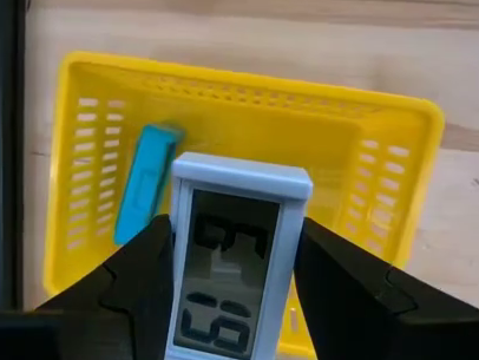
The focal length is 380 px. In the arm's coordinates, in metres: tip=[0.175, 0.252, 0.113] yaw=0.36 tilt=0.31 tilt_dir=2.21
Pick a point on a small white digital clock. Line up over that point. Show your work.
Small white digital clock: at (237, 277)
Spot straight below the gripper: (232, 241)
Offset right in the image ≈ 0.001 m
Offset up in the image ≈ -0.007 m
Image right, in the arm's axes = (cos(yaw), sin(yaw)) = (cos(0.36), sin(0.36)) = (0.936, 0.352)
Image up, in the arm's axes = (-sin(yaw), cos(yaw)) = (-0.352, 0.936)
Move = offset right × image right + offset up × image up = 0.001 × (0.936, 0.352) + (-0.007) × (-0.352, 0.936) = (0.003, -0.006) m
Goal = tip + move = (0.175, 0.252) + (0.003, -0.006) = (0.178, 0.246) m
Length of the move = √(0.003² + (-0.006)²) = 0.007 m
Already lined up (within 0.02 m)? 0.007 < 0.02, so yes
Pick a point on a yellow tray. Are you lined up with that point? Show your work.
Yellow tray: at (408, 183)
Spot straight below the gripper: (232, 241)
Offset right in the image ≈ 0.070 m
Offset up in the image ≈ 0.013 m
Image right, in the arm's axes = (cos(yaw), sin(yaw)) = (cos(0.36), sin(0.36)) = (0.936, 0.352)
Image up, in the arm's axes = (-sin(yaw), cos(yaw)) = (-0.352, 0.936)
Move = offset right × image right + offset up × image up = 0.070 × (0.936, 0.352) + 0.013 × (-0.352, 0.936) = (0.061, 0.037) m
Goal = tip + move = (0.175, 0.252) + (0.061, 0.037) = (0.236, 0.289) m
Length of the move = √(0.061² + 0.037²) = 0.071 m
Lined up (within 0.02 m)? 0.071 ≥ 0.02, so no
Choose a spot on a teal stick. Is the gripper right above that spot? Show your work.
Teal stick: at (145, 183)
Spot straight below the gripper: (232, 241)
Offset right in the image ≈ -0.042 m
Offset up in the image ≈ 0.010 m
Image right, in the arm's axes = (cos(yaw), sin(yaw)) = (cos(0.36), sin(0.36)) = (0.936, 0.352)
Image up, in the arm's axes = (-sin(yaw), cos(yaw)) = (-0.352, 0.936)
Move = offset right × image right + offset up × image up = -0.042 × (0.936, 0.352) + 0.010 × (-0.352, 0.936) = (-0.043, -0.005) m
Goal = tip + move = (0.175, 0.252) + (-0.043, -0.005) = (0.132, 0.247) m
Length of the move = √((-0.043)² + (-0.005)²) = 0.043 m
Lined up (within 0.02 m)? 0.043 ≥ 0.02, so no
